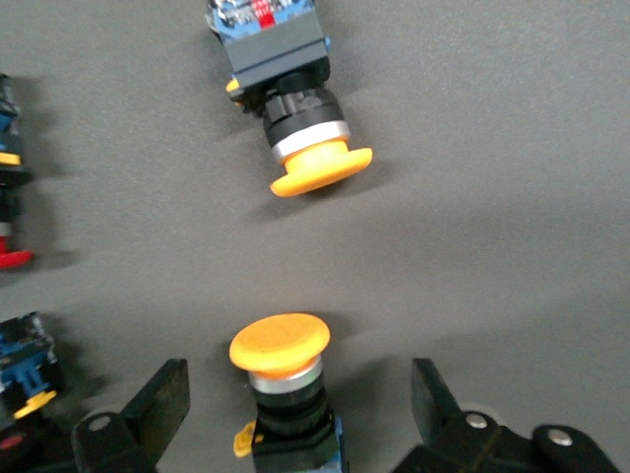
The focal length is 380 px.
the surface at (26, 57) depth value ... 151 mm
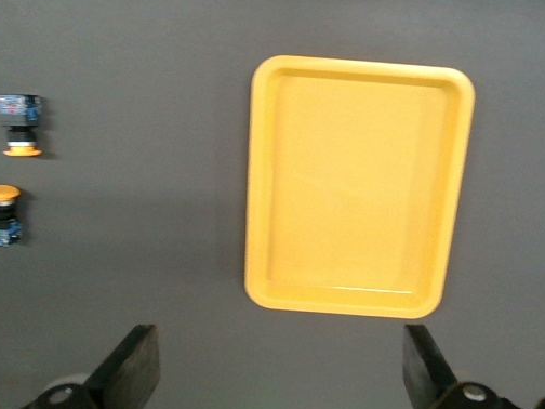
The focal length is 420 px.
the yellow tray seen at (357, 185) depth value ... 548 mm
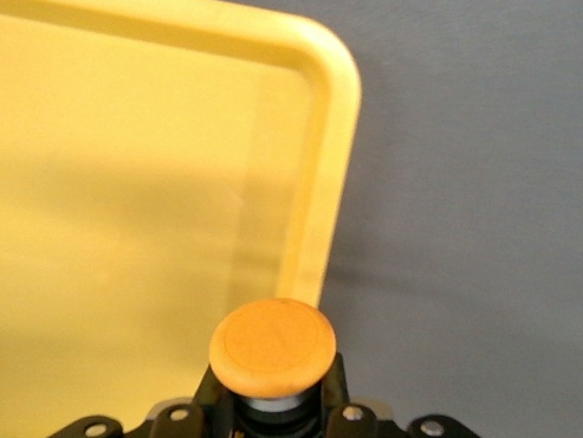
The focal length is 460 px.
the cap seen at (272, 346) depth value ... 136 mm
